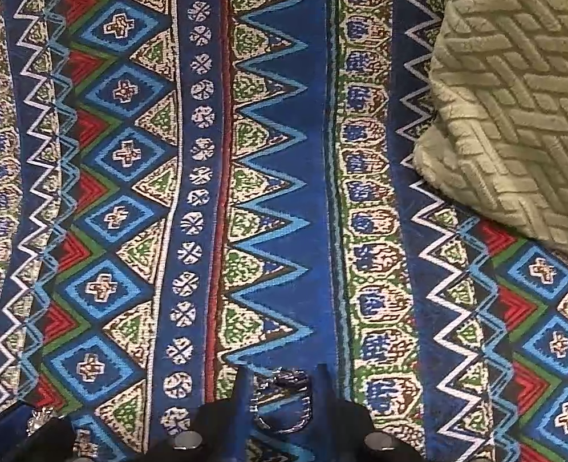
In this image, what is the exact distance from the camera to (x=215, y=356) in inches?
4.98

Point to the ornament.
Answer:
(37, 417)

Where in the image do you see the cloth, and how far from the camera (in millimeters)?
[281, 161], 172 millimeters

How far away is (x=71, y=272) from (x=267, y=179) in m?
0.106

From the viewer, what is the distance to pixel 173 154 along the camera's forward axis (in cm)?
17.4

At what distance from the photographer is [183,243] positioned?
0.501 feet

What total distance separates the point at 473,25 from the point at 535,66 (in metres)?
0.030

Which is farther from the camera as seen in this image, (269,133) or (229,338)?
(269,133)

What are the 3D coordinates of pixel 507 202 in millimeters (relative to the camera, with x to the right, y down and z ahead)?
(102, -17, 138)

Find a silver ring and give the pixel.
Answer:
(284, 399)

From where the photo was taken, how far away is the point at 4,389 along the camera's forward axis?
0.117 m

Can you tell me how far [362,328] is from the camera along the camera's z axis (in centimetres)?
12.9

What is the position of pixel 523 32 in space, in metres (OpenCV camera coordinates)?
(0.093, -0.083, 0.099)

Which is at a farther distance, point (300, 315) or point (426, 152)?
point (426, 152)

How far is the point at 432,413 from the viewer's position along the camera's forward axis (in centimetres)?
11.0

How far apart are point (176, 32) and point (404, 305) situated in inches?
6.53

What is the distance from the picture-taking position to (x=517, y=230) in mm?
146

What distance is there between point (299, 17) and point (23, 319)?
0.199 metres

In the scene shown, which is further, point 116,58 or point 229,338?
point 116,58

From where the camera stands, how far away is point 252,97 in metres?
0.168
